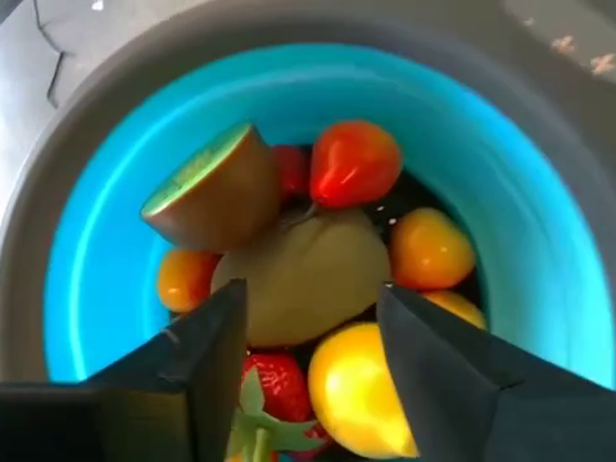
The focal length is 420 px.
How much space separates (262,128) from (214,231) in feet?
0.152

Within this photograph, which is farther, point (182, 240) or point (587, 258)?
point (182, 240)

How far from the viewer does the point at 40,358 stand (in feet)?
0.466

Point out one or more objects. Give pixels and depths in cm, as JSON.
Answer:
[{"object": "halved kiwi", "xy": [214, 193], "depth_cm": 12.7}]

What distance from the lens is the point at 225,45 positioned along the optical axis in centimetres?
12.4

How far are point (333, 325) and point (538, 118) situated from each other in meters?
0.086

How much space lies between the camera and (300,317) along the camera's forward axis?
0.143m

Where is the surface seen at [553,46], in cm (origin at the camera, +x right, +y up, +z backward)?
(5.5, 4.2, -9.8)

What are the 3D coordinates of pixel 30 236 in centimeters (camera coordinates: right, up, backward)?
(-9.7, -0.2, -13.6)

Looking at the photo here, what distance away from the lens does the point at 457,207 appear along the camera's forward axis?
0.498ft

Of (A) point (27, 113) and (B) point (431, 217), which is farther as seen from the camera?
(A) point (27, 113)

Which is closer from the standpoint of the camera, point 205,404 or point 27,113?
point 205,404

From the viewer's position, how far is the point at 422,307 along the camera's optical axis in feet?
0.292

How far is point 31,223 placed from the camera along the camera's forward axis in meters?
0.135

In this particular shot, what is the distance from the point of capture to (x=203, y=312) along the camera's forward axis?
0.083 m

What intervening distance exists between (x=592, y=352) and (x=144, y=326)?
16.0cm

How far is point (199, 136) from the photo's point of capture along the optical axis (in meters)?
0.152

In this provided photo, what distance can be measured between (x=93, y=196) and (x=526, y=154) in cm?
14.1
